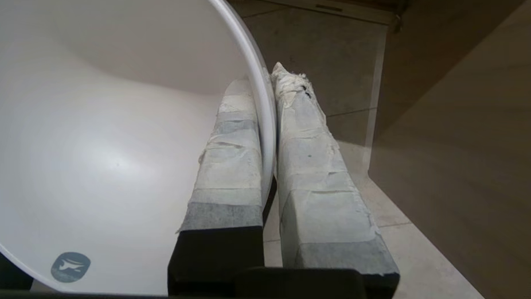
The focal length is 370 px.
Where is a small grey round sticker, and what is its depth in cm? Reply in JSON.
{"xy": [69, 268], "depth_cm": 13.6}
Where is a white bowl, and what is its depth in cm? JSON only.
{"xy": [94, 46], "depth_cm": 15.7}
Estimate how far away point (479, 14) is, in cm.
47.7
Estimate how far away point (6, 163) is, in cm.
14.5
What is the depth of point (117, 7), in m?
0.142
